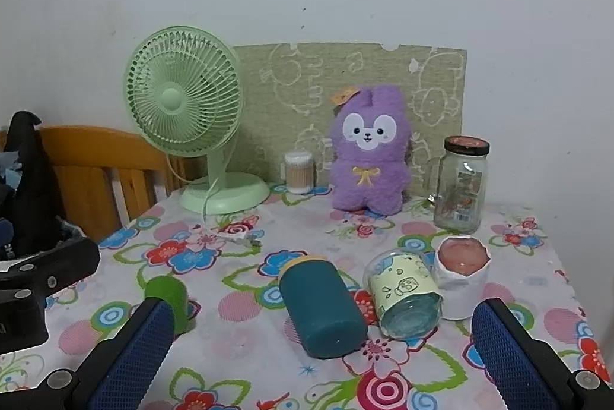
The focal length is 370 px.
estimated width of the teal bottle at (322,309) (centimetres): 6.4
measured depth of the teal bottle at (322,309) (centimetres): 32.3
